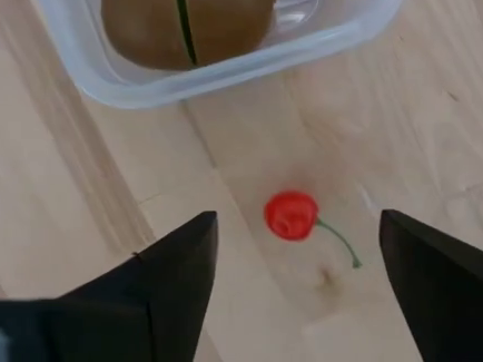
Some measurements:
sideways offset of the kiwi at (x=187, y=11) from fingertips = left 3.8 cm
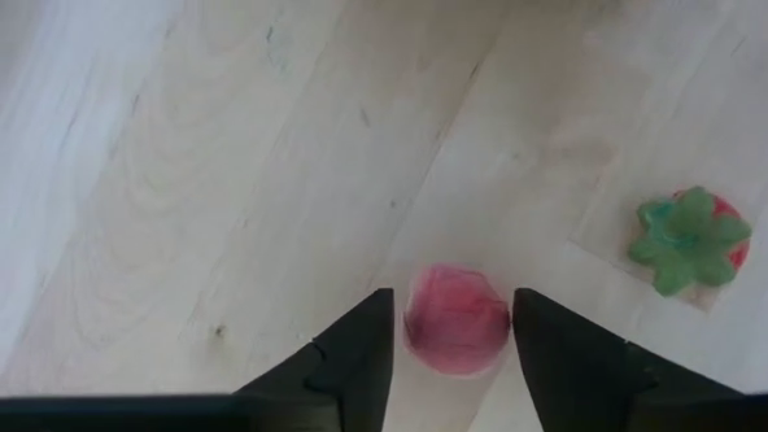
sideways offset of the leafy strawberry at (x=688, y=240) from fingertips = right 6.1 cm
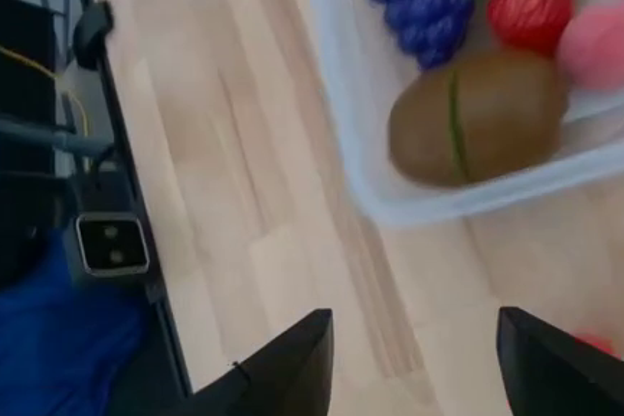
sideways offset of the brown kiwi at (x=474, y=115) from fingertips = right 2.6 cm
